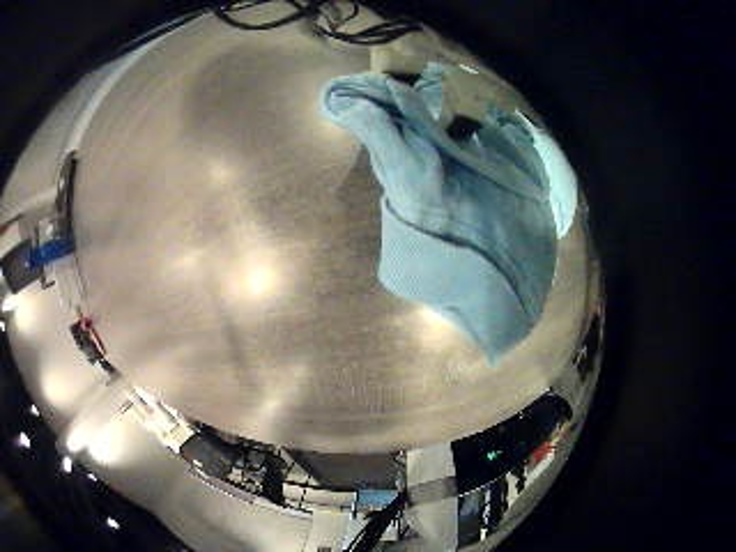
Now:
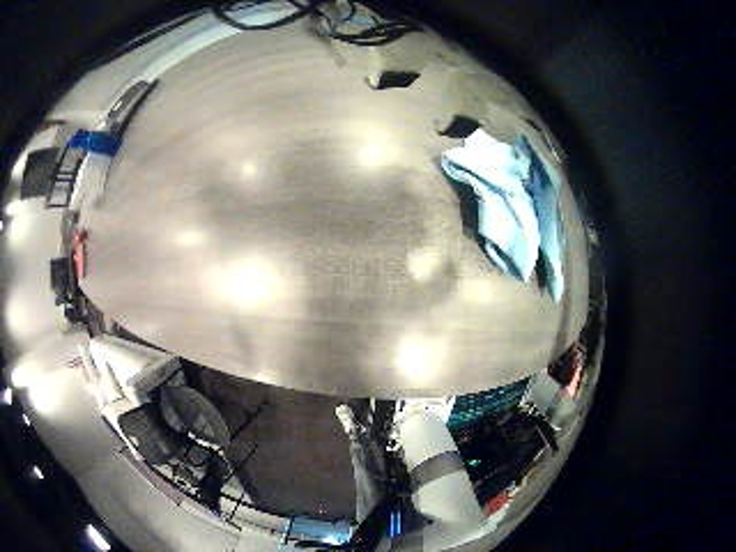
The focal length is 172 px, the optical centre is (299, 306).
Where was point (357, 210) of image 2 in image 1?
[267, 331]
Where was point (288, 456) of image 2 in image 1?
hidden
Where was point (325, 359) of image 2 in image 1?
[298, 435]
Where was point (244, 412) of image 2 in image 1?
hidden
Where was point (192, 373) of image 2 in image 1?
hidden
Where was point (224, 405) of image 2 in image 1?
hidden
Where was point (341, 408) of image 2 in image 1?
hidden
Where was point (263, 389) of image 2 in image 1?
hidden
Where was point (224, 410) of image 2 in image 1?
hidden
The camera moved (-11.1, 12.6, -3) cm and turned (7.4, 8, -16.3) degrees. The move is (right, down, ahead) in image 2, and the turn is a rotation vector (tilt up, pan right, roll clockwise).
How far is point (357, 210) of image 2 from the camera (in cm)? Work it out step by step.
Match in image 1: (267, 331)
Lens distortion: too large to triangulate
Depth by eye: about 15.9 cm
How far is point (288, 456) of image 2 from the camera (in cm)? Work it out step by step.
Match in image 1: hidden, so can't triangulate
Depth by eye: about 138.3 cm
